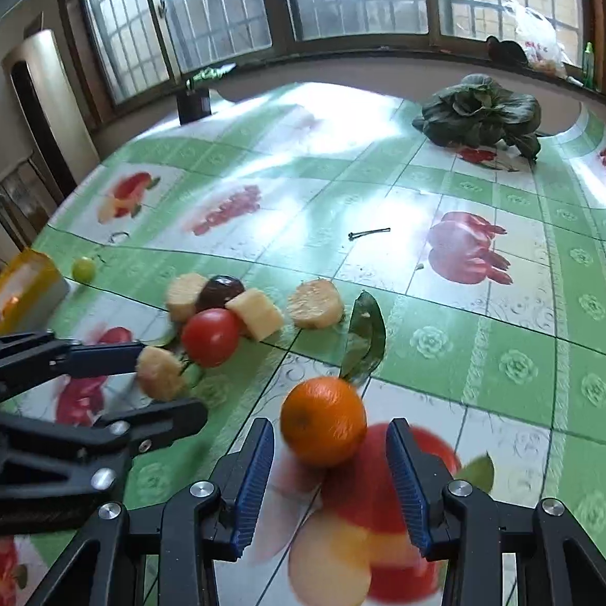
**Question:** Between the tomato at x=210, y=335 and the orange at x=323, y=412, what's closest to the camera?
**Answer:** The orange

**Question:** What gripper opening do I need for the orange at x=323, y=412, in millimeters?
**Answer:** Roughly 33 mm

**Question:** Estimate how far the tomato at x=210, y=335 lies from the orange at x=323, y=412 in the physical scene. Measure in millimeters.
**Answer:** Roughly 76 mm

